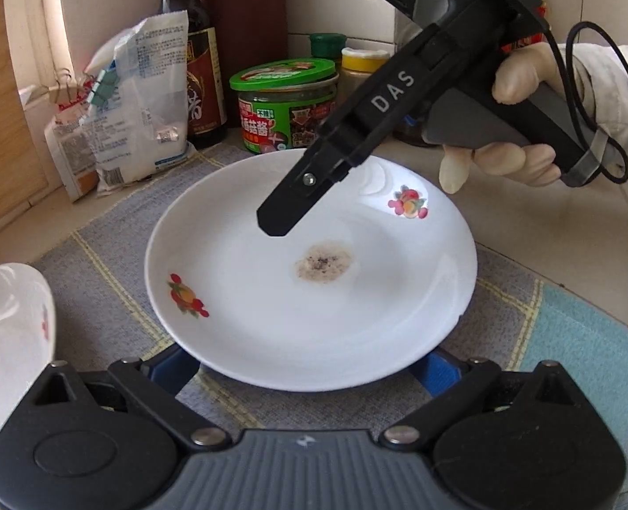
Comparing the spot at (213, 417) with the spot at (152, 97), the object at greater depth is the spot at (152, 97).
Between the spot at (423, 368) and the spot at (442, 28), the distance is 14.0 cm.
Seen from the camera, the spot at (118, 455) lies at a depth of 4.6 cm.
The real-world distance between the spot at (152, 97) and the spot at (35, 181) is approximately 12.9 cm.
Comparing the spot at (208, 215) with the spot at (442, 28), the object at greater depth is the spot at (208, 215).
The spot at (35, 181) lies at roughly 19.0 cm from the camera.
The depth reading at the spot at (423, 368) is 11.8 cm.
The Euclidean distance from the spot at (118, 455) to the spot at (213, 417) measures 9.2 cm.
